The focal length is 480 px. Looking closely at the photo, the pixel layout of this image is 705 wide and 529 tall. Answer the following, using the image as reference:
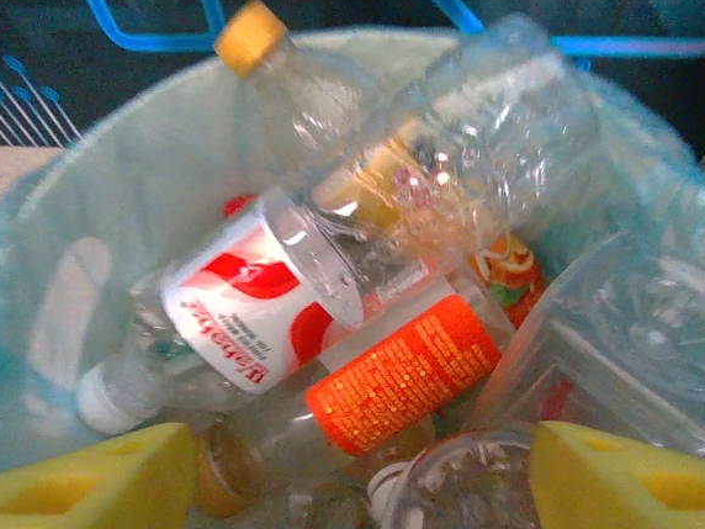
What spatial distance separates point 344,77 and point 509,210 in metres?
0.107

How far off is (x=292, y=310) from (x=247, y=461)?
0.288 feet

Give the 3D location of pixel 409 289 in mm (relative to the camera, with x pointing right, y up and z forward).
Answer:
(20, -9, 171)

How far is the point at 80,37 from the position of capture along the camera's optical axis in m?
0.503

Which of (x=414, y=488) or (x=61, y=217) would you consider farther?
(x=61, y=217)

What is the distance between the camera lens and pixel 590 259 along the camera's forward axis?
5.77 inches

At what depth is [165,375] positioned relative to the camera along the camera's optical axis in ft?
0.581

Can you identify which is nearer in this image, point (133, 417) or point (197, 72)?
point (133, 417)

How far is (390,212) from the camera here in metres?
0.164

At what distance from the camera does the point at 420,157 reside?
16.1 centimetres

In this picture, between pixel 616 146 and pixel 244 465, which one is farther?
pixel 244 465

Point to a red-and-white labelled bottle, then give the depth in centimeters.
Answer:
(247, 311), 16.4 centimeters

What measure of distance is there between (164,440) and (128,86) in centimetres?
57.1

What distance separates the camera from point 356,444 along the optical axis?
0.633 ft

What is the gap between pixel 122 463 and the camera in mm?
73

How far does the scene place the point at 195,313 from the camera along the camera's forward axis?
0.544ft

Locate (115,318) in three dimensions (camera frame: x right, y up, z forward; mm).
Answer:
(-116, -26, 234)

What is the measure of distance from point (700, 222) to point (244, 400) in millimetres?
173
